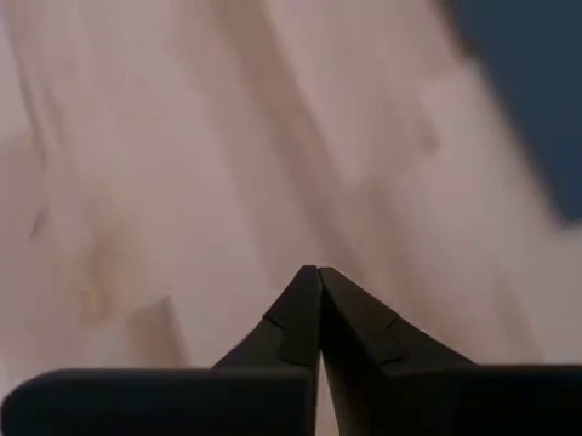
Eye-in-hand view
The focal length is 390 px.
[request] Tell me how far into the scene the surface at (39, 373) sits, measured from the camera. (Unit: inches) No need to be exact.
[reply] Depth: 7 inches.
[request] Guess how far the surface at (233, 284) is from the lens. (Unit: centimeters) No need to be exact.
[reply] About 17 centimeters.
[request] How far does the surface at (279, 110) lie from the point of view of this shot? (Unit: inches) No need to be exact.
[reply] It's roughly 7 inches from the lens.
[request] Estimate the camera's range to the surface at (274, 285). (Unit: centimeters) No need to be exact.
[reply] It's 17 centimeters away.
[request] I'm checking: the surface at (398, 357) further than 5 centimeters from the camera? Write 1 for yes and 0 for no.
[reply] 1
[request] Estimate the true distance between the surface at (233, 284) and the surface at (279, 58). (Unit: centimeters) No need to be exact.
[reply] It comes to 11 centimeters.
